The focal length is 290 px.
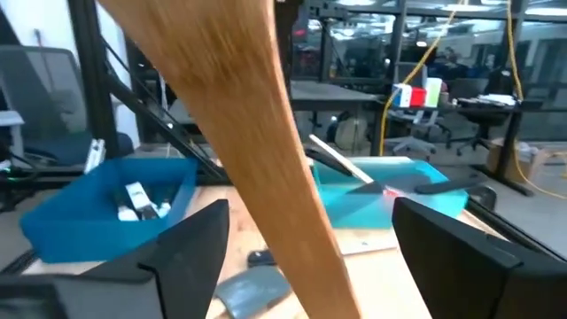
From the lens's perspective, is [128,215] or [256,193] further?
[128,215]

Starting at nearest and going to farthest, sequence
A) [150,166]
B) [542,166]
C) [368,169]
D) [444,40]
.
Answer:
1. [150,166]
2. [368,169]
3. [542,166]
4. [444,40]

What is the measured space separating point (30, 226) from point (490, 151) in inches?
150.97

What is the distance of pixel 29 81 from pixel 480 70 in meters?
4.63

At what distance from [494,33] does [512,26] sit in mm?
188

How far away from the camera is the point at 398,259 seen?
0.43 meters

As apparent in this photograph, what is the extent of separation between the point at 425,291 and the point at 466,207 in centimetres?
58.5

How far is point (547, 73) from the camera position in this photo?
3673mm

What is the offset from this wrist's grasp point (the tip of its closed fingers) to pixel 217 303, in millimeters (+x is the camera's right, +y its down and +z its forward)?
(-95, 150, 222)

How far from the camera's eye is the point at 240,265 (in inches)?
15.94

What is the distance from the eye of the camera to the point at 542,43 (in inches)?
142.58

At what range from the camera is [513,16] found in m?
3.38

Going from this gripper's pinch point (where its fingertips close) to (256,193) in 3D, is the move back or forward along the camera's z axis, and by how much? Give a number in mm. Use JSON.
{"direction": "back", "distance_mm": 23}

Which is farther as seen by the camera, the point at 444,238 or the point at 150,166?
the point at 150,166

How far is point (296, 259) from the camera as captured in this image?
104mm

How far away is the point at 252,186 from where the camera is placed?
84mm

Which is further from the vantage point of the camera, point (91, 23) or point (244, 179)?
point (91, 23)

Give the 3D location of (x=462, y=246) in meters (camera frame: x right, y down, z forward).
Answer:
(0.042, 0.022, 0.070)

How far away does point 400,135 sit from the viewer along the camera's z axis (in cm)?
384.3

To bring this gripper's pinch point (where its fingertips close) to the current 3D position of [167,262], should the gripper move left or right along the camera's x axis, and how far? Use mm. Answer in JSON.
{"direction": "left", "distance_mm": 37}

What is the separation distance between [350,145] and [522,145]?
5.873 feet

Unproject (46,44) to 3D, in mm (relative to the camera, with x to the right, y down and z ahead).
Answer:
(-2517, -1174, 2936)

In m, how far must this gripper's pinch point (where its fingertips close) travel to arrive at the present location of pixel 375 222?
0.42

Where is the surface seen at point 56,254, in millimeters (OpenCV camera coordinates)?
(-318, 131, 386)

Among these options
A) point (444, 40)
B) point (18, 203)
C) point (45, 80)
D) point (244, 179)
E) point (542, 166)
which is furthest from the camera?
point (444, 40)

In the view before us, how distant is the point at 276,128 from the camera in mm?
75

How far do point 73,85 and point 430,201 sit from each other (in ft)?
8.31
